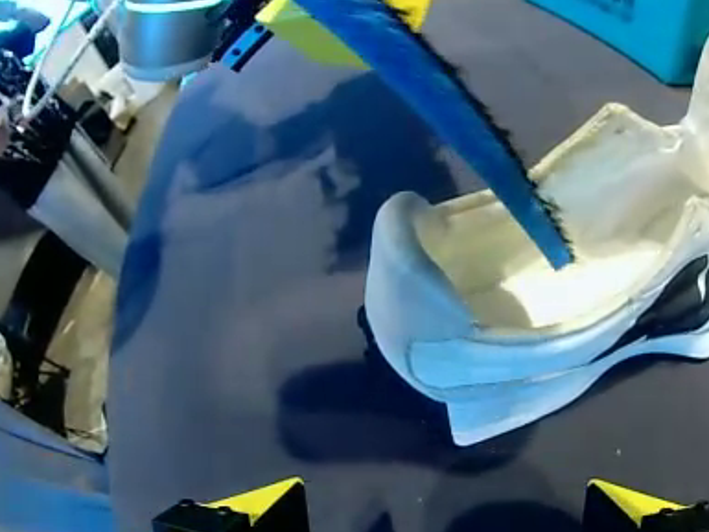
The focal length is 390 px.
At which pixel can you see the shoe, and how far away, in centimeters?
(606, 245), 18.2 centimeters

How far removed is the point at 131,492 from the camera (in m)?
0.23

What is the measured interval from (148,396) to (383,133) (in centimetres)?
30.4

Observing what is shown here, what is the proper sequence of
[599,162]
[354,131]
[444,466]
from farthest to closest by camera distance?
[354,131] → [444,466] → [599,162]

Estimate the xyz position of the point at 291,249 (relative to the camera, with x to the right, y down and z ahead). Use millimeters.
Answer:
(-48, -14, 298)

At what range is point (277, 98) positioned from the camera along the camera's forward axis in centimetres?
48.1

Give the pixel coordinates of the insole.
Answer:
(369, 23)

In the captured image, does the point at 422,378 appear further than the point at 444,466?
No

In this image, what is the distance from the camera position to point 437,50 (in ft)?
1.45

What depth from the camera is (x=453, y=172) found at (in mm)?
292

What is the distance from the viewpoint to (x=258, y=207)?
1.132 ft

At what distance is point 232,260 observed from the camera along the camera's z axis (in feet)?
1.04

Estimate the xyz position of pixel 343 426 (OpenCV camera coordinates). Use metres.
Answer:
(-0.009, 0.089, 0.205)

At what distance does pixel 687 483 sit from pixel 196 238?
1.388ft

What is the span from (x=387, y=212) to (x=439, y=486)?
141 mm

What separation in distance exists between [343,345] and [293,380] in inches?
1.52

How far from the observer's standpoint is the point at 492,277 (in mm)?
189

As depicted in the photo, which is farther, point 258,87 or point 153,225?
point 258,87

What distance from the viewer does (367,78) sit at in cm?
43.6
